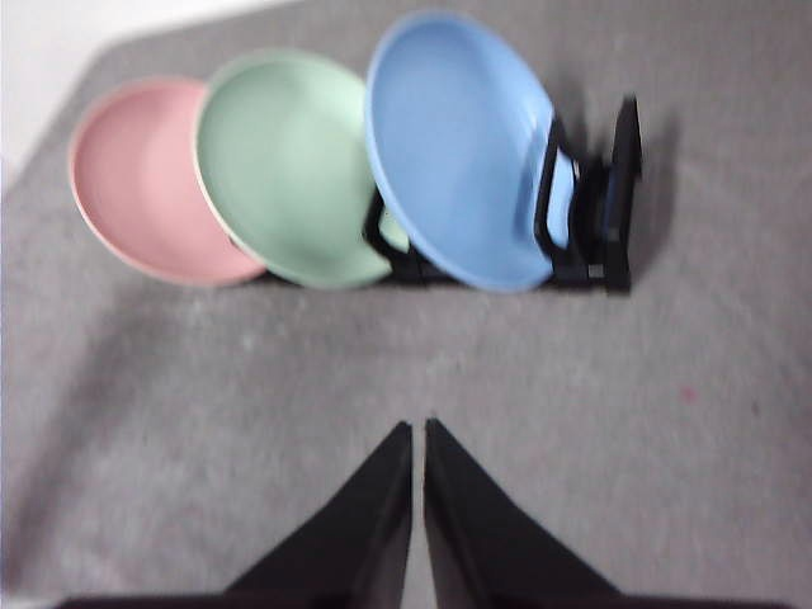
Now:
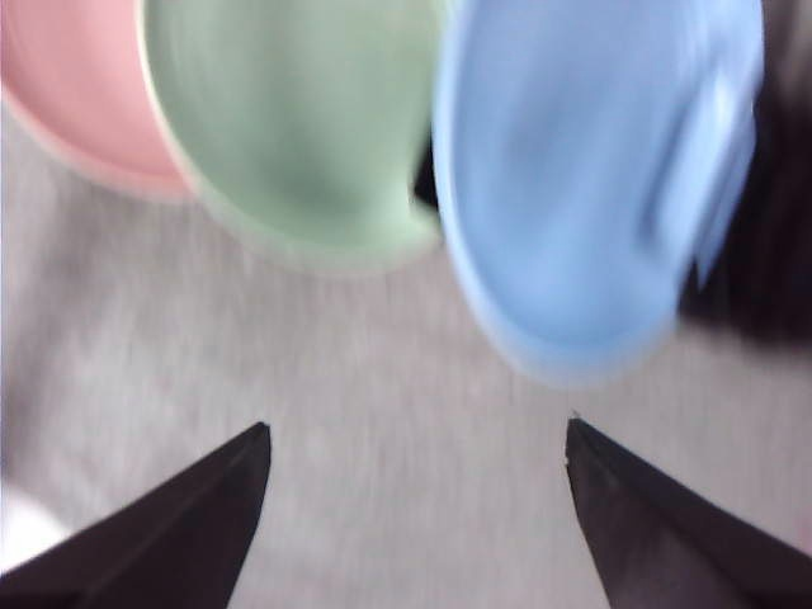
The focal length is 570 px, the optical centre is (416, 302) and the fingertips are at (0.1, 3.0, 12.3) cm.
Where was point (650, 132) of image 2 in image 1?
[510, 180]
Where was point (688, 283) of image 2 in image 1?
[557, 254]
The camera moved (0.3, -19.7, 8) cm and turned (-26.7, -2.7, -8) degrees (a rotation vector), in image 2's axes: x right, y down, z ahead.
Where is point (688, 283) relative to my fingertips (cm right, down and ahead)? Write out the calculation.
In image 1: (557, 254)
Lens distortion: small
With the camera's turn undone = (557, 254) rotated by (26.7, 2.7, 8) degrees = (639, -21)
Disparity in y = -21 - 283 = -304 px
Pixels from centre = -21 - 302 = -323 px
Depth = (focal length * move down - pixels from centre * move ahead) / disparity = (570 * (-19.7) - (-323) * 8) / (-304) = (-11229 - (-2584)) / (-304) = -8645 / (-304) = 28.4 cm
Right of the camera ~ 13.4 cm
Down from the camera ~ -0.9 cm
From the fingertips = (right, down, depth) - fingertips = (13.4, -0.9, 28.4) - (0.1, 3.0, 12.3) = (13.3, -3.9, 16.1) cm
Between the fingers? no
